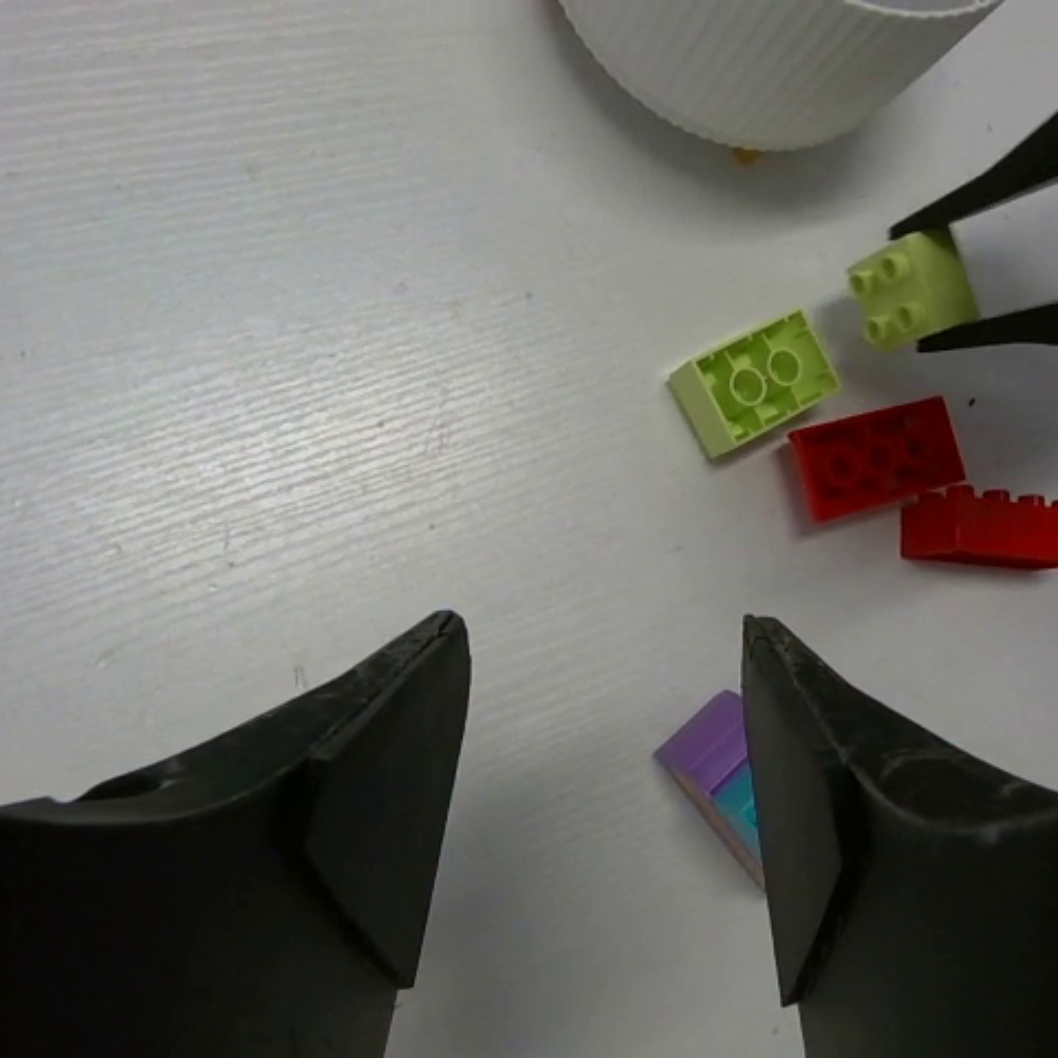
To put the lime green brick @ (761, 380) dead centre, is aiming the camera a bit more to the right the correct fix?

Yes

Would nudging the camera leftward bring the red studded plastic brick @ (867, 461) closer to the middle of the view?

No

